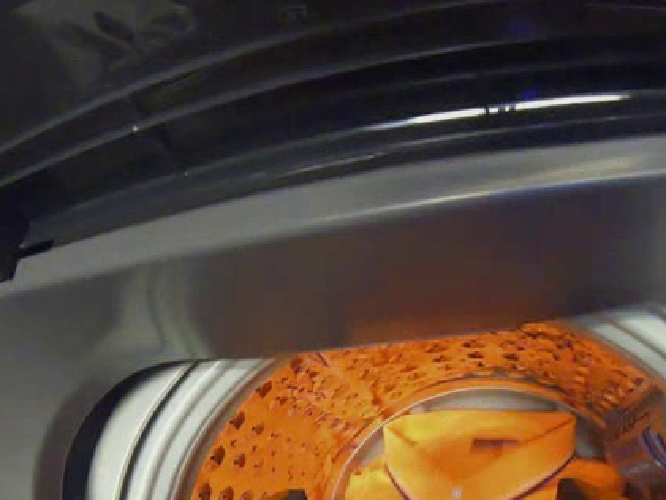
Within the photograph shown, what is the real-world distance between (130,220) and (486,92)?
9.3 centimetres

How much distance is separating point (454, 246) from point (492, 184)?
0.059ft

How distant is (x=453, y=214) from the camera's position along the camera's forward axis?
0.099 meters

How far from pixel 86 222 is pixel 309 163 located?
6.8 cm

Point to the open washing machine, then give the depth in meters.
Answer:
(415, 230), 0.103 meters

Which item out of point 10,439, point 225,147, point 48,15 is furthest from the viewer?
point 10,439

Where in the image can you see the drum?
[288, 420]

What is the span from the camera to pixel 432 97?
109mm

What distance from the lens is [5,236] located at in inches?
5.33

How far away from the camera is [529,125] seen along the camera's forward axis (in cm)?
10.0

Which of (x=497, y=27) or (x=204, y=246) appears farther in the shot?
(x=204, y=246)

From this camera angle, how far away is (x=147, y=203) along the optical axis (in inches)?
5.08

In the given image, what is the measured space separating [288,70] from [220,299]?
0.064 m

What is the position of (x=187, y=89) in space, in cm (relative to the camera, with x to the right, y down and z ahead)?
(-3.4, -4.1, 10.9)

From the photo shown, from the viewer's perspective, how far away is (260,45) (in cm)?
9.9

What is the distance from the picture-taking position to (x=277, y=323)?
0.133 metres

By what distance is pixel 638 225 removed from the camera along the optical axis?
0.093 meters

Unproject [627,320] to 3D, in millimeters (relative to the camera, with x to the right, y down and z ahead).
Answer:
(92, 24, 144)

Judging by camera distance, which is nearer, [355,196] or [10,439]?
[355,196]
